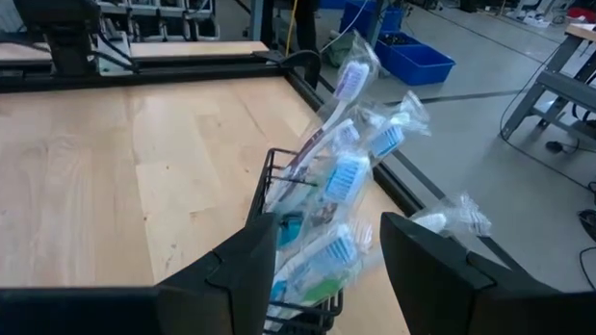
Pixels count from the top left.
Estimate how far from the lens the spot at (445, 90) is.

About 112.5 inches

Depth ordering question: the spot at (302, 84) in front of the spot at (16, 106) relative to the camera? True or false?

False

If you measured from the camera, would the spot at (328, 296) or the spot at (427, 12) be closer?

The spot at (328, 296)

